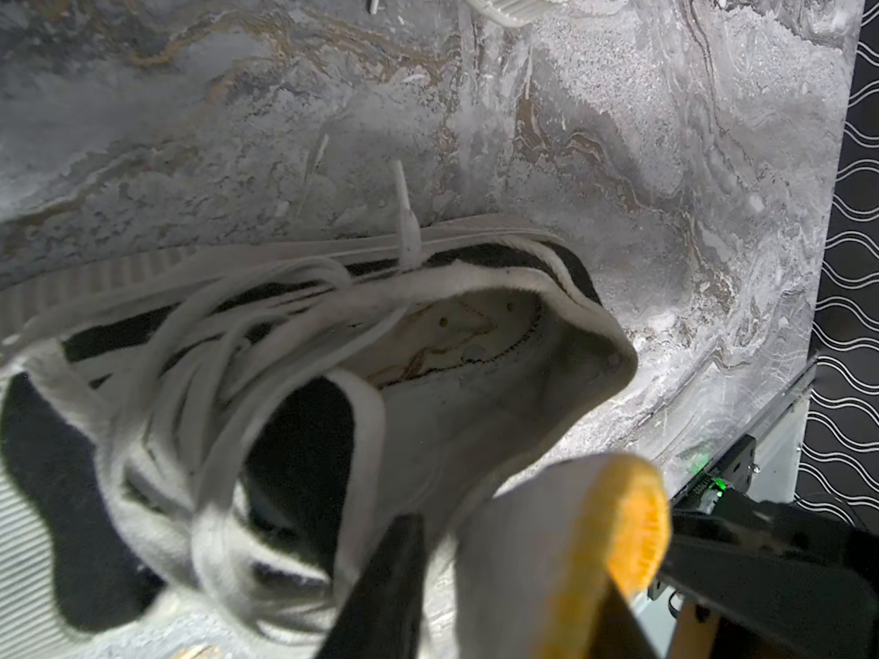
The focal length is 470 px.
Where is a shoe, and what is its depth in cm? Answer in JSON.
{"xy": [181, 419], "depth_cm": 9.7}
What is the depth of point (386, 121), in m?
0.187
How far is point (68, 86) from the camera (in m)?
0.128
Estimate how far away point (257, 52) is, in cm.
15.4
